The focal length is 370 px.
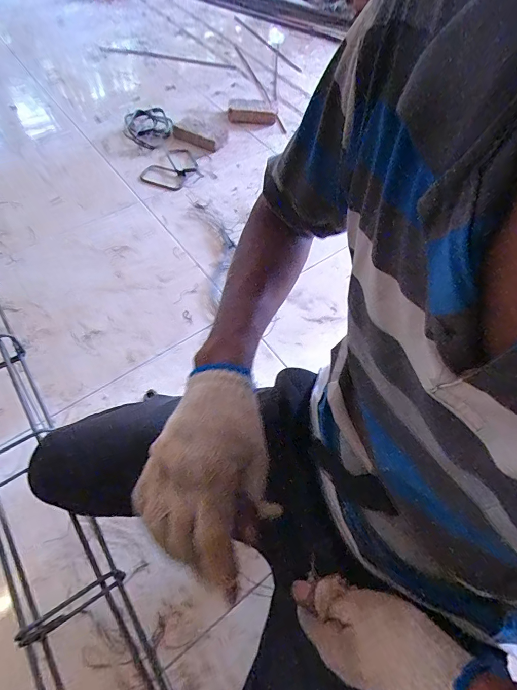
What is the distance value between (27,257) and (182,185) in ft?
1.625

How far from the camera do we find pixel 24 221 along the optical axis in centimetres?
98.6

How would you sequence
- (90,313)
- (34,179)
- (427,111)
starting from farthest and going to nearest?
(34,179), (90,313), (427,111)

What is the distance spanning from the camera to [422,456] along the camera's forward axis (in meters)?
0.306

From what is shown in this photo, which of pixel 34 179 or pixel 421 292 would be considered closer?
pixel 421 292

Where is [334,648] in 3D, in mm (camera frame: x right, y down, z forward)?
(61, 242, 298)

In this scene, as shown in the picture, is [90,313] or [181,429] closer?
[181,429]

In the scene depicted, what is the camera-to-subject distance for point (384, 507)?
0.365 meters

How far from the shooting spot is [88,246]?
99.4 centimetres

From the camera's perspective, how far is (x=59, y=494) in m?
0.519

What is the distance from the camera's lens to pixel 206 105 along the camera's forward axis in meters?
1.385

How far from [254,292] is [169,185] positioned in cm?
92.0

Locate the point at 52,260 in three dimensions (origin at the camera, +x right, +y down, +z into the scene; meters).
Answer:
(-0.524, -0.215, 0.951)

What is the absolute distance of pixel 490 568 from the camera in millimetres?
295

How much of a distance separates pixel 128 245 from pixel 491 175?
983 millimetres

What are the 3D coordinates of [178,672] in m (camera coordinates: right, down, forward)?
(-0.125, 0.513, 0.584)

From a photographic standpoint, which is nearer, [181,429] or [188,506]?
[188,506]

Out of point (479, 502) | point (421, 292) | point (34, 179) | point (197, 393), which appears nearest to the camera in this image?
point (421, 292)

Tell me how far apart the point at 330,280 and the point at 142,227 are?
1.814ft

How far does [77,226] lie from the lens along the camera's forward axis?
0.998 meters

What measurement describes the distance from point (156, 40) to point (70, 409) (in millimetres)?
1681

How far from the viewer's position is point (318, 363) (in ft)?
2.900

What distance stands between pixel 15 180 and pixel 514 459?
1249 millimetres
